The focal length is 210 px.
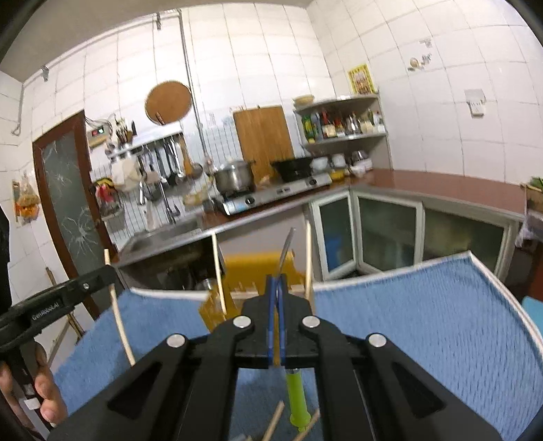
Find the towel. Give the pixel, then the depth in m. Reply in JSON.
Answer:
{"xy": [430, 315], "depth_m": 0.273}

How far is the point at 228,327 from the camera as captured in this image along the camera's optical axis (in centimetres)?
7.4

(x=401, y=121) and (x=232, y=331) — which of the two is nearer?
(x=232, y=331)

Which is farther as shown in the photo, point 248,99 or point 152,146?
point 248,99

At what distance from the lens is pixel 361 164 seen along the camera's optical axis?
1.63 meters

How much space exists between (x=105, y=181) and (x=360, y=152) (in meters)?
2.00

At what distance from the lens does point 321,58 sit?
168.2 centimetres

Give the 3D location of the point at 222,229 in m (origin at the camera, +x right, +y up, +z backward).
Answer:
(-0.245, -0.045, -1.057)

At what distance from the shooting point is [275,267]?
300mm

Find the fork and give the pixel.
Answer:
(295,395)

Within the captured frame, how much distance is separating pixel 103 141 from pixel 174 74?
74.8 centimetres

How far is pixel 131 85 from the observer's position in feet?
3.75

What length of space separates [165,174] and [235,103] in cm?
77.5

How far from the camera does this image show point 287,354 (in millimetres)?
65

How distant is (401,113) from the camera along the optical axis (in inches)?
49.49

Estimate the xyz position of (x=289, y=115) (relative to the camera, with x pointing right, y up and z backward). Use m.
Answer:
(0.155, 0.915, -1.691)

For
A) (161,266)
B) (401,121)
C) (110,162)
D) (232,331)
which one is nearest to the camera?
(232,331)

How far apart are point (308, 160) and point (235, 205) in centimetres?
59.0

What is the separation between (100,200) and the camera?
1211 mm
